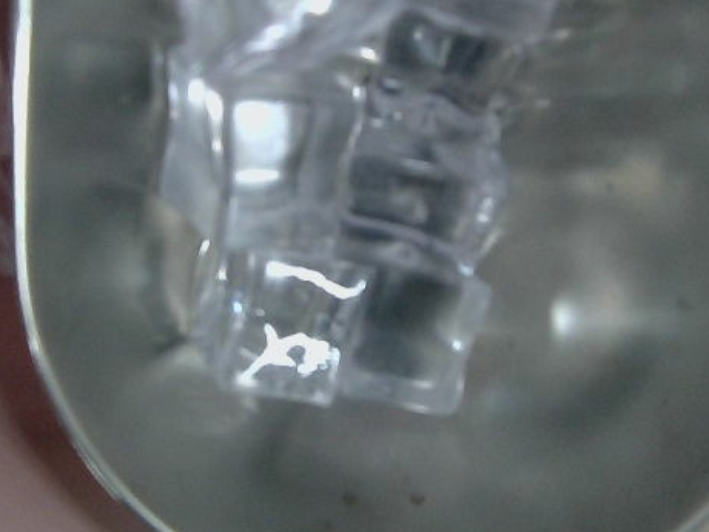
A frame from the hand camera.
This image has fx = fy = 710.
camera-to-point at 2,48 distance ... 10 centimeters
depth of the point at 134,466 ... 8 centimeters
depth of the point at 362,424 ... 10 centimeters
viewer distance to the point at 194,393 ... 9 centimeters
estimated depth of the point at 236,441 ... 9 centimeters
distance camera to the point at 56,457 ... 13 centimeters
measured depth of the point at 534,87 ... 11 centimeters
